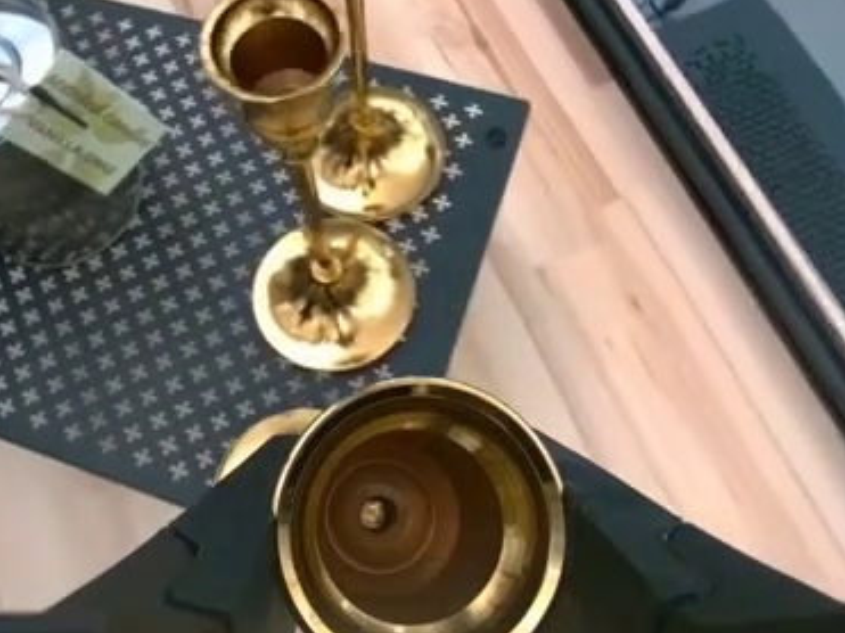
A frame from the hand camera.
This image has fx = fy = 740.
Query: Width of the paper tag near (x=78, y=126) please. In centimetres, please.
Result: 4.5 cm.
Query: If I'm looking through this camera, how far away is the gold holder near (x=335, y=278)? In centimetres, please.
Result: 28.8 cm.
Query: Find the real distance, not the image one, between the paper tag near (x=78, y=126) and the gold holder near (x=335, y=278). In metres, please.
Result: 0.107 m.
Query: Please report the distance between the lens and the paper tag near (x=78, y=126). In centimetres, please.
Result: 25.3 cm.
